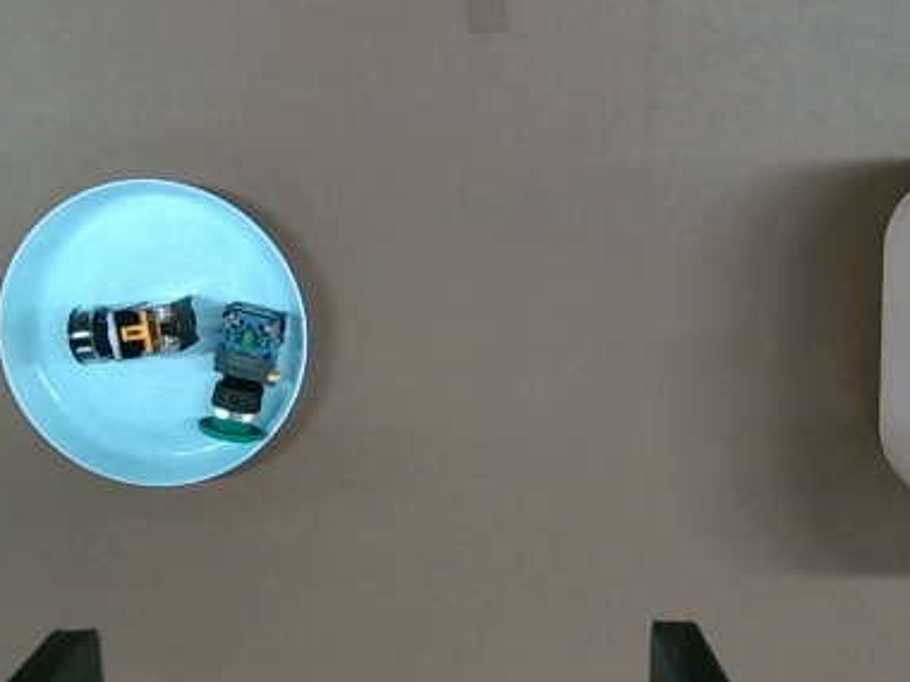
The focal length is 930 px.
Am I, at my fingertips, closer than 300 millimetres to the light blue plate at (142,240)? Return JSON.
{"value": false}

